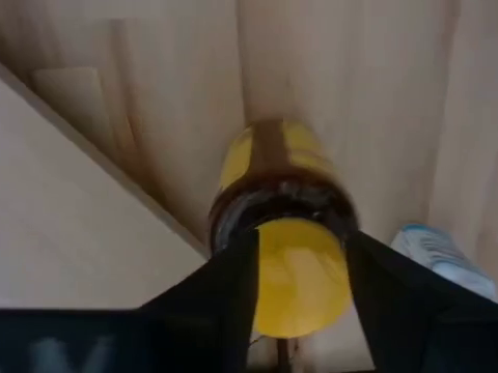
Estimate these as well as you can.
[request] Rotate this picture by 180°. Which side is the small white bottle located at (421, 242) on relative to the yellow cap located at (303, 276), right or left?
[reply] left
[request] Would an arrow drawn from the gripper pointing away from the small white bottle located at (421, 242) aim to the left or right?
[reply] left
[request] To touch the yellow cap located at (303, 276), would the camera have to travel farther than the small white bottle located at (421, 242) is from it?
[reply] no
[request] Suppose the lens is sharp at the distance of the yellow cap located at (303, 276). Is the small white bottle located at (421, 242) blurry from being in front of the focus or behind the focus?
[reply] behind the focus
